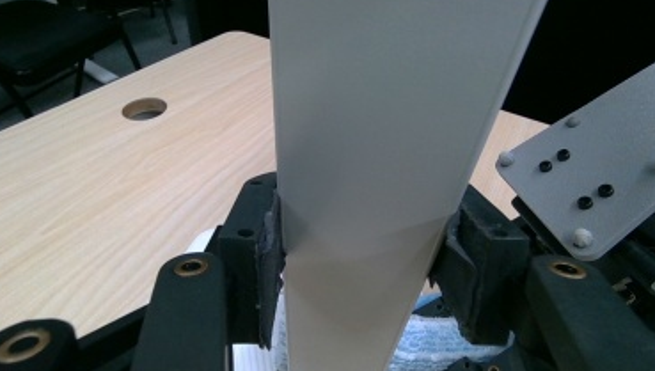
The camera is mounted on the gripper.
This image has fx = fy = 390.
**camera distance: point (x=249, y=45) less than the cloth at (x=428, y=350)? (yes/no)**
no

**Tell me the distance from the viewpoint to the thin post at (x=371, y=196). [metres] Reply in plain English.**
The camera is separated from the thin post at (x=371, y=196) by 0.083 metres.

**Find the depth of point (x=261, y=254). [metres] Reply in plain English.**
From the lens, point (x=261, y=254) is about 0.077 metres away.

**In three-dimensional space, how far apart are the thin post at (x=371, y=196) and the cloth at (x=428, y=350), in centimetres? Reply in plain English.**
distance from the thin post at (x=371, y=196) to the cloth at (x=428, y=350) is roughly 13.1 centimetres

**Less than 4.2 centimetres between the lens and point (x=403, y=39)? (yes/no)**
no

